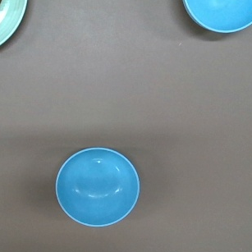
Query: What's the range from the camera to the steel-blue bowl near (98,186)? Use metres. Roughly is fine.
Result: 0.55 metres
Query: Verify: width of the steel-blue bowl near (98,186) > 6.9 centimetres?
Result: Yes
